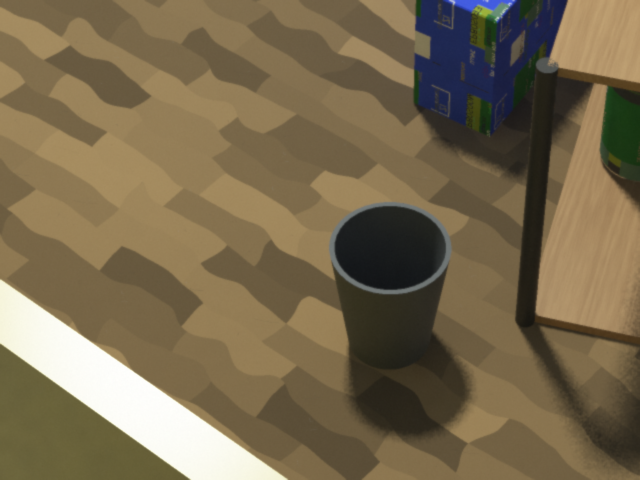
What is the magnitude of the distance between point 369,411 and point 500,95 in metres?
0.25

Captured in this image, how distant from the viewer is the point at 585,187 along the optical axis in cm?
138.0

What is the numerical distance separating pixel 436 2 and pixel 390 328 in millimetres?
228

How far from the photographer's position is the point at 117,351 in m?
1.31

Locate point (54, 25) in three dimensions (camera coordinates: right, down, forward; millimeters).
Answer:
(-182, -147, 1496)

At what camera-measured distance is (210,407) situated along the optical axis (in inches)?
50.32

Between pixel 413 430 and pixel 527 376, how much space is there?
0.08 metres

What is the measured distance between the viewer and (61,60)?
147.3cm

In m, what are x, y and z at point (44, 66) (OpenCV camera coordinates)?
(-0.186, -0.117, 1.470)

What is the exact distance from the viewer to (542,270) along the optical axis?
52.57 inches

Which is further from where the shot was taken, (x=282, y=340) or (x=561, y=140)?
(x=561, y=140)

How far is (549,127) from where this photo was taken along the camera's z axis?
118.6 cm

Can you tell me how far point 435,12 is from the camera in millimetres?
1369

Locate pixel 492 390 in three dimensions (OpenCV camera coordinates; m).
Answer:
(0.102, 0.089, 1.283)

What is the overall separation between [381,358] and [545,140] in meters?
0.18

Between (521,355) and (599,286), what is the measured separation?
2.73 inches

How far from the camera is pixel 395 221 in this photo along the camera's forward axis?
1277 mm

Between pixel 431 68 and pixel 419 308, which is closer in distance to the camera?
pixel 419 308

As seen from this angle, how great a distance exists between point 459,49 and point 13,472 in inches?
25.05

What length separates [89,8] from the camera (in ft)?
4.94
